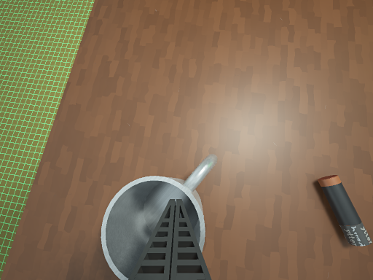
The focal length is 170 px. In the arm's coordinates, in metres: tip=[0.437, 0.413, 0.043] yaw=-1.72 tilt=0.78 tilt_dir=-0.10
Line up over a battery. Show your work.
Battery: at (345, 211)
Where the gripper would land, going straight down: (184, 194)
Offset right in the picture ~ 0.159 m
Offset up in the picture ~ -0.016 m
Picture right, in the arm's axes = (cos(yaw), sin(yaw)) = (cos(-1.72), sin(-1.72)) = (-0.149, -0.989)
Picture up, in the arm's axes = (-sin(yaw), cos(yaw)) = (0.989, -0.149)
Move = offset right * picture right + offset up * picture up = 0.159 * (-0.149, -0.989) + (-0.016) * (0.989, -0.149) = (-0.040, -0.155) m
Goal = tip + move = (0.437, 0.413) + (-0.040, -0.155) = (0.397, 0.258) m
Length of the move = sqrt((-0.040)**2 + (-0.155)**2) = 0.160 m
Lined up already (within 0.02 m)? 0.160 >= 0.02, so no
